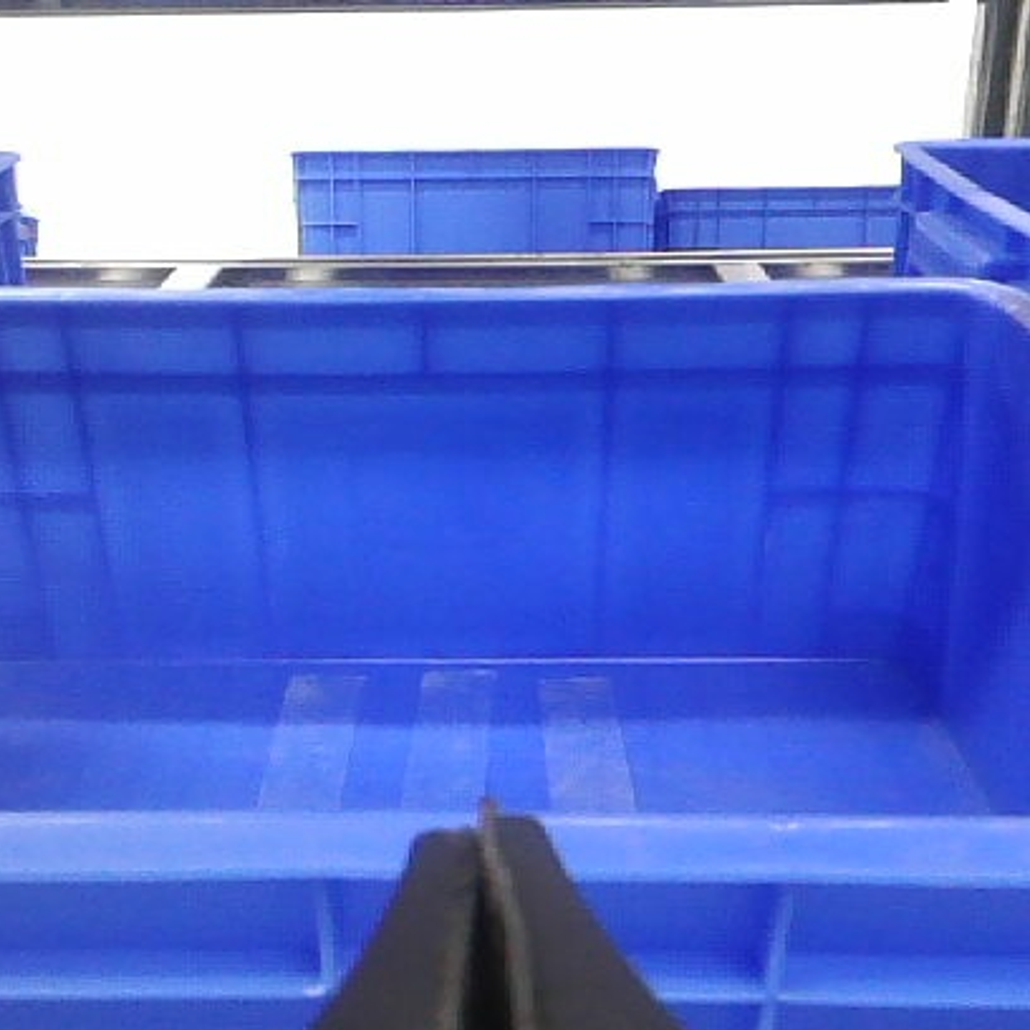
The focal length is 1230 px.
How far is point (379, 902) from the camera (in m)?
0.179
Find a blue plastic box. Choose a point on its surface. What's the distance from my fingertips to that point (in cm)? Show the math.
Where the fingertips would meet: pixel (481, 915), depth ≈ 11.7 cm
Blue plastic box: pixel (367, 203), depth ≈ 128.8 cm
Ahead = object depth - fingertip depth = 128.8 - 11.7 = 117.1 cm
Right of the fingertips ≈ -11.2 cm
Down from the fingertips ≈ -42.3 cm
Total distance = √(ahead² + right² + down²) = √(117.1² + (-11.2)² + (-42.3)²) = 125.0 cm
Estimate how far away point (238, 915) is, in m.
0.184
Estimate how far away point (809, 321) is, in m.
0.438
